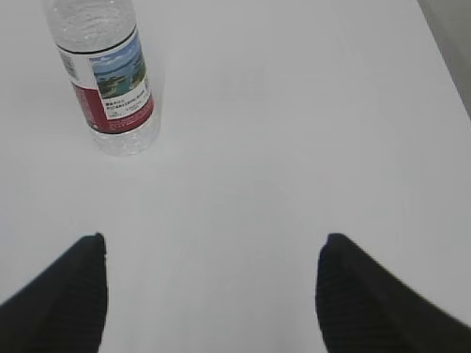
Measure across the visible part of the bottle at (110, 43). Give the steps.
Actual span: about 5.9 cm
Edge pixels: (60, 56), (138, 36)
Span in the image = sqrt((138 - 60)^2 + (56 - 36)^2) = 81 px
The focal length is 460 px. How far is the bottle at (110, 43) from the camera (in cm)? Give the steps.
Depth = focal length * actual span / span in the image = 460 * 5.9 / 81 = 33.5 cm
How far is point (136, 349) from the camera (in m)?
0.322
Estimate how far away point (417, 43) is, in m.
0.508
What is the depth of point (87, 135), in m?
0.443
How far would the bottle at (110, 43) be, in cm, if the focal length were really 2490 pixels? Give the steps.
Depth = focal length * actual span / span in the image = 2490 * 5.9 / 81 = 181.4 cm
